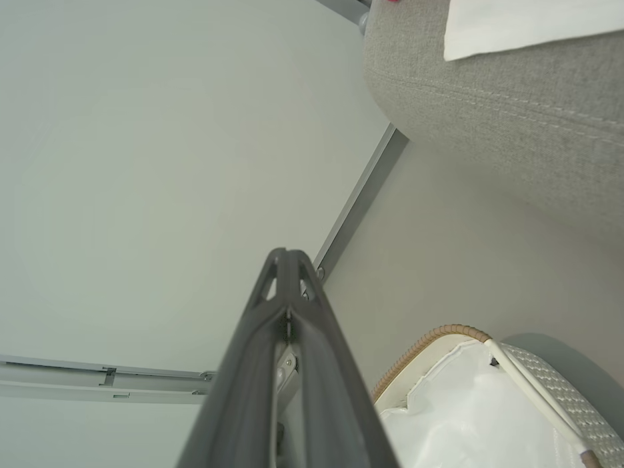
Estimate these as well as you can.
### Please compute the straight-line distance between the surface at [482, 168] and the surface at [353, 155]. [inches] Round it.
18 inches

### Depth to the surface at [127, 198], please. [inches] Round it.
24 inches

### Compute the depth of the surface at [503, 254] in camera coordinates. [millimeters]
520 millimeters

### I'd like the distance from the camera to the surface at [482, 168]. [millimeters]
273 millimeters

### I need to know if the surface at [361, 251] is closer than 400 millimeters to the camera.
nope

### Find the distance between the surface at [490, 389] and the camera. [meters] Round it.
0.44 meters

